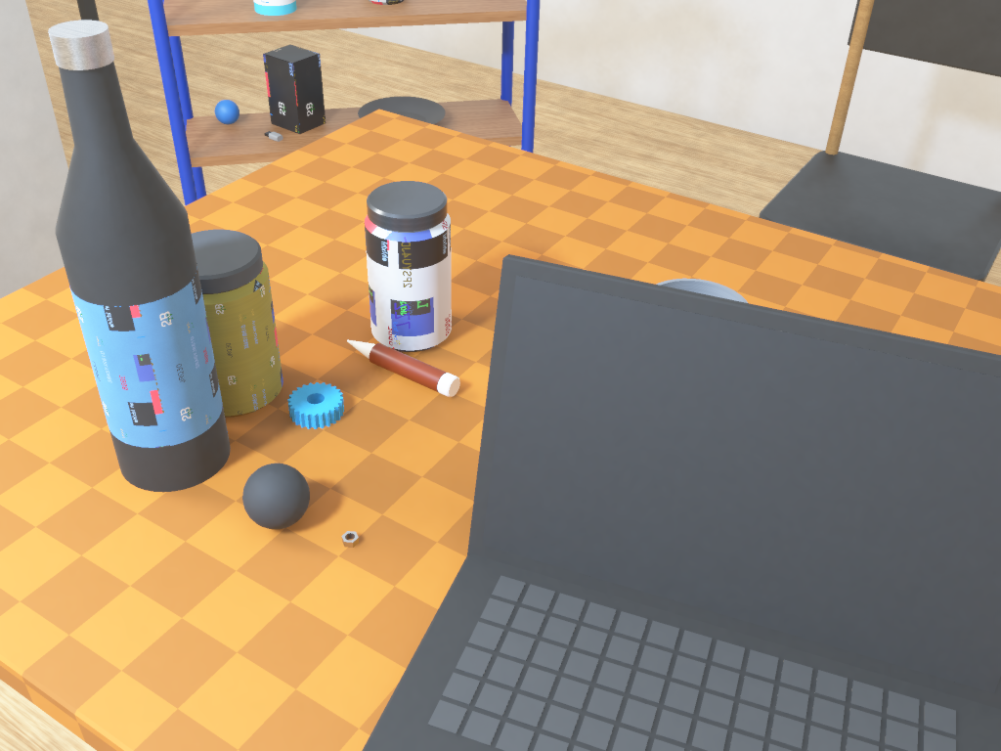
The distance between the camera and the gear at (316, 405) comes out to 0.739m.
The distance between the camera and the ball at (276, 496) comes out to 0.628m.
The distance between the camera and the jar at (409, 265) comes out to 0.762m.
